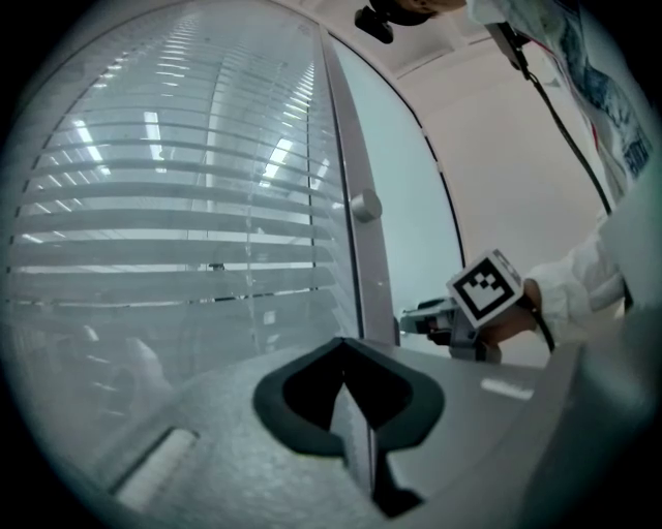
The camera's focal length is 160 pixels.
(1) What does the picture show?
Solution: A fisheye view from a gripper with dark jaws, facing a glass panel with blinds behind it, while a person at the right holds a device with a black-and-white marker cube.
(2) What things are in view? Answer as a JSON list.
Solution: ["gripper jaws", "glass panel", "blinds", "round knob", "marker cube", "handheld device", "person", "black cable"]
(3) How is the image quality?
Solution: Slightly soft and hazy, with fisheye distortion and dark corners.
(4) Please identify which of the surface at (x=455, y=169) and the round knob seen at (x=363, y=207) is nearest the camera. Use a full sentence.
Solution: In the comparison between the surface at (x=455, y=169) and the round knob seen at (x=363, y=207), the closer to the camera is the round knob seen at (x=363, y=207).
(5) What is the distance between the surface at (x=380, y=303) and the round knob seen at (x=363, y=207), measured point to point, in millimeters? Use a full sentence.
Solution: Going straight from the surface at (x=380, y=303) to the round knob seen at (x=363, y=207) covers 93 mm.
